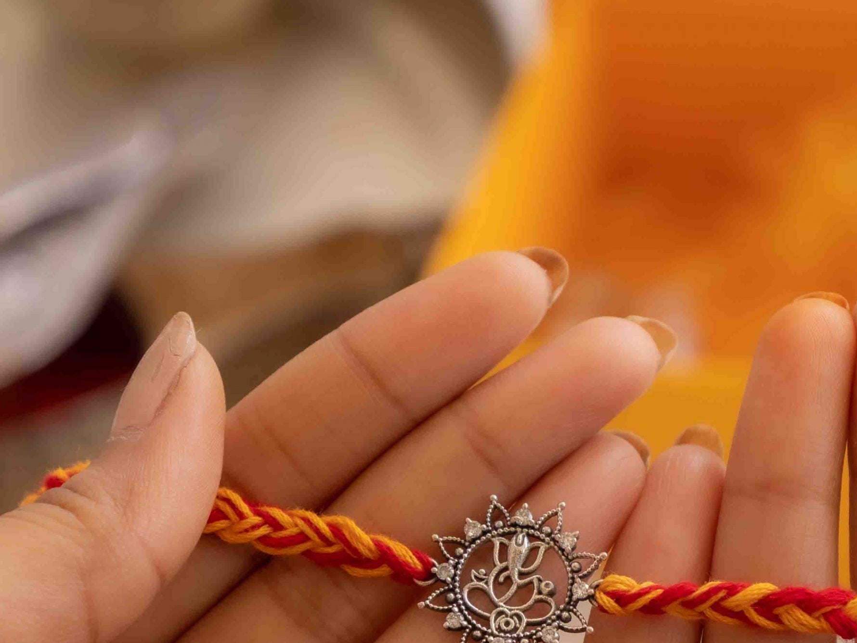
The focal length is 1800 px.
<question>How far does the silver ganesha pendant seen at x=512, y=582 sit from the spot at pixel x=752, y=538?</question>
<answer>31 mm.</answer>
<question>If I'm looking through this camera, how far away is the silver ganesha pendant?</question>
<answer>228 mm.</answer>
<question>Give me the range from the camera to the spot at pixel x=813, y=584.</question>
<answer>217 mm.</answer>
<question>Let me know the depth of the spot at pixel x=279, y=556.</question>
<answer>227 mm.</answer>
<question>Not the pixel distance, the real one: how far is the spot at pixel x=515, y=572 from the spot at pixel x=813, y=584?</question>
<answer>37 mm.</answer>
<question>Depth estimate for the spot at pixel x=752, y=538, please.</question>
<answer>219 mm.</answer>
